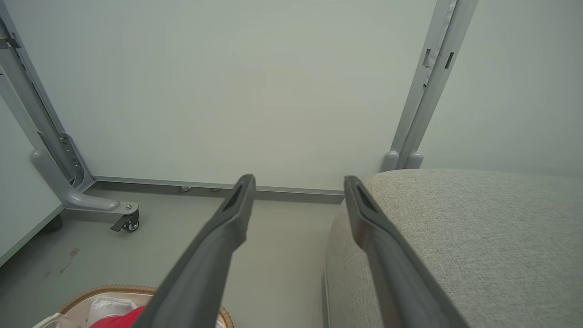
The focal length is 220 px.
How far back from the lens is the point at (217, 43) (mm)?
~501 mm

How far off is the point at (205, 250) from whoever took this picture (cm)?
~7.0 cm

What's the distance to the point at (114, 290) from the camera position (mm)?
~370 mm

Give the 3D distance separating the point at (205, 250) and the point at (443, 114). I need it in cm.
~67.5 cm

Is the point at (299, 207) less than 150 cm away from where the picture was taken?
yes

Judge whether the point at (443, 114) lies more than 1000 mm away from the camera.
no

